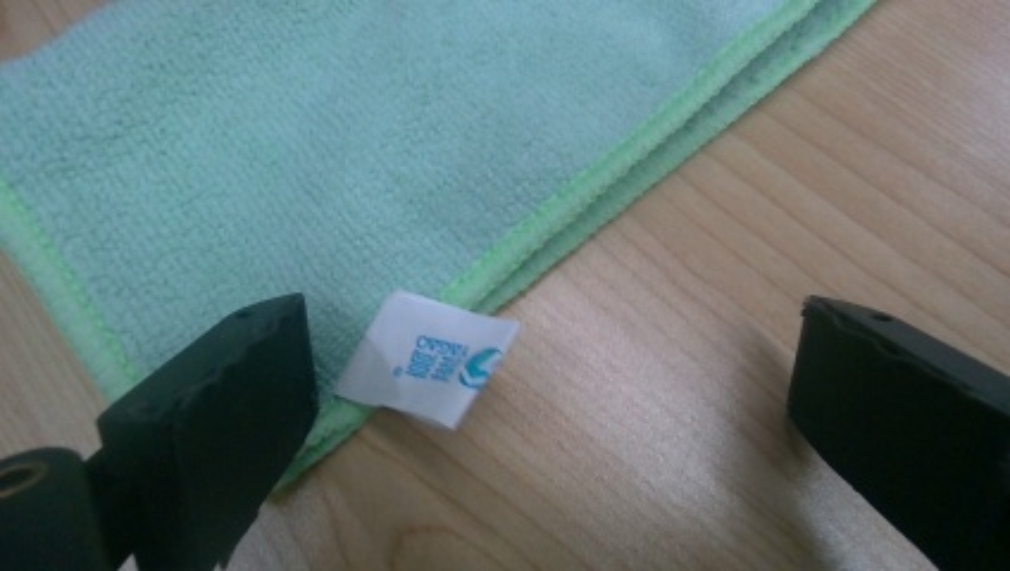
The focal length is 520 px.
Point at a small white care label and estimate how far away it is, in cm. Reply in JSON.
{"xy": [432, 348], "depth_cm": 10.0}
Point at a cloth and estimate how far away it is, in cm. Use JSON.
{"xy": [346, 151], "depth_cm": 12.0}
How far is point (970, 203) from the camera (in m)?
0.113
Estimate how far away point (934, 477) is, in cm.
6.2
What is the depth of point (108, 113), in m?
0.123
